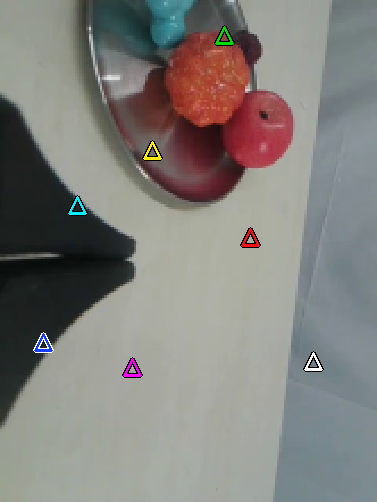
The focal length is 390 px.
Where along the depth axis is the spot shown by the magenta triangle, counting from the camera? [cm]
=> 37.3
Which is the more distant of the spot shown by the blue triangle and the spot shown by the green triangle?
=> spot shown by the green triangle
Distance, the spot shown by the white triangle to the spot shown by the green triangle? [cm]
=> 79.8
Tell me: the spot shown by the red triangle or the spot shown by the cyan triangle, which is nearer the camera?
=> spot shown by the cyan triangle
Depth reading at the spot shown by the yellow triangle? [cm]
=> 37.6
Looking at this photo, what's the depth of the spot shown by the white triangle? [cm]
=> 95.6
